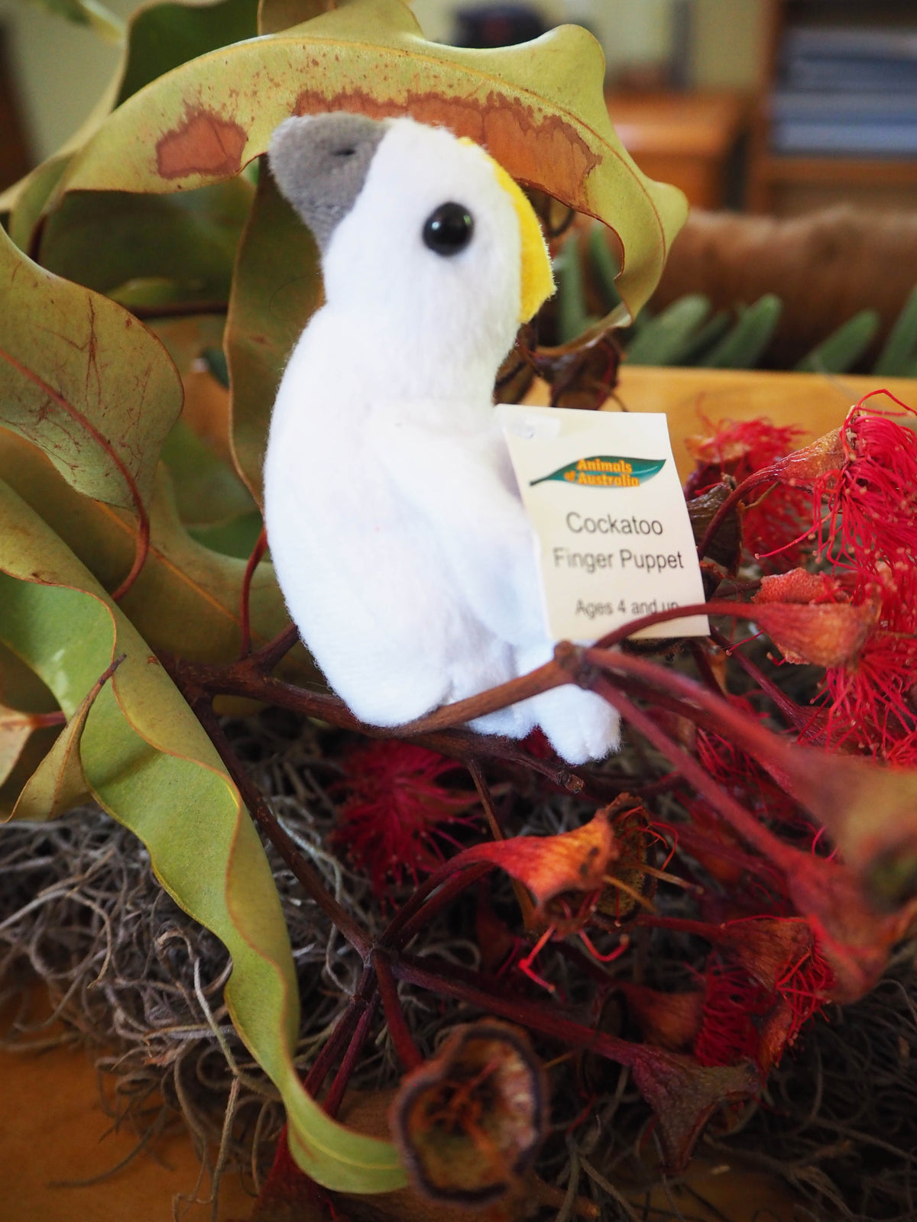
Q: In this picture, how far from the camera is the white paper hang tag at x=604, y=518 (cm)?
A: 22.2
Q: Find the distance between the red flower stem at x=341, y=718 and the camera. (Unit: cm)
A: 24.9
Q: Based on this photo, what's the distance between the red flower stem at x=341, y=718 and the white paper hang tag at x=604, y=518 (cm)?
A: 6.4
